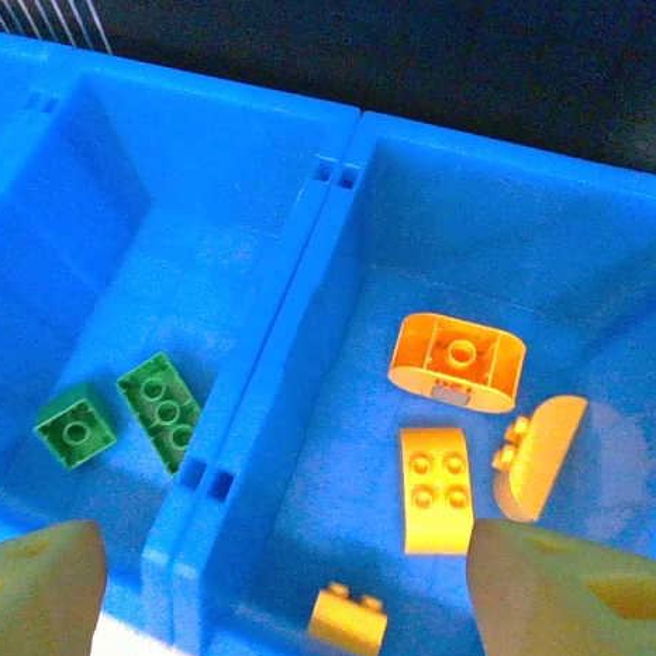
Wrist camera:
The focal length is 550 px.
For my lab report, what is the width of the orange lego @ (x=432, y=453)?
33 millimeters

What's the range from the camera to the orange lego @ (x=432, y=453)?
273 millimeters

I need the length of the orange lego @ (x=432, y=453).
59 millimeters

